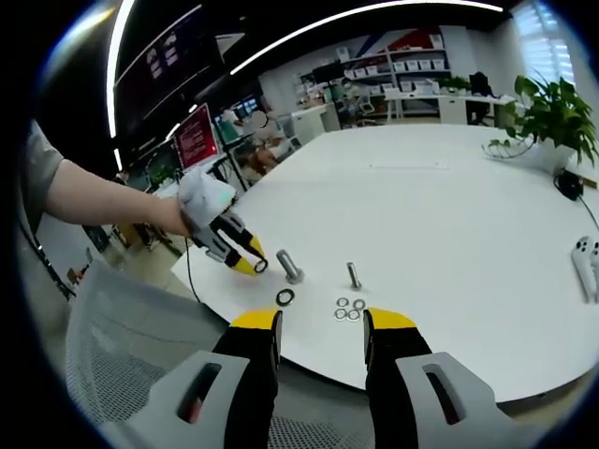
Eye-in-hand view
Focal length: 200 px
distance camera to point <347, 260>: 0.35 meters
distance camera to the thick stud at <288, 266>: 0.34 meters
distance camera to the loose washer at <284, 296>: 0.33 meters
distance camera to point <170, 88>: 2.75 meters
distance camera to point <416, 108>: 3.70 meters
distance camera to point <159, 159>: 3.29 meters
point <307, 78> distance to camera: 4.28 meters
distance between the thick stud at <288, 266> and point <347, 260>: 0.11 meters
